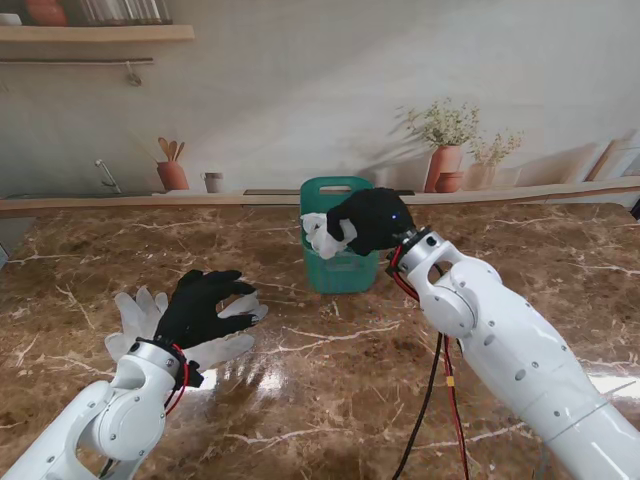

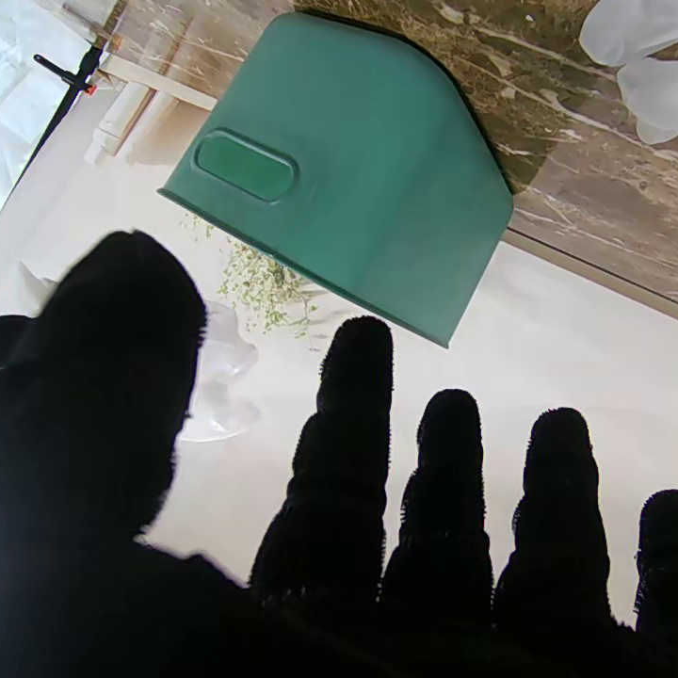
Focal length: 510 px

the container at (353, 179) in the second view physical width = 15 cm
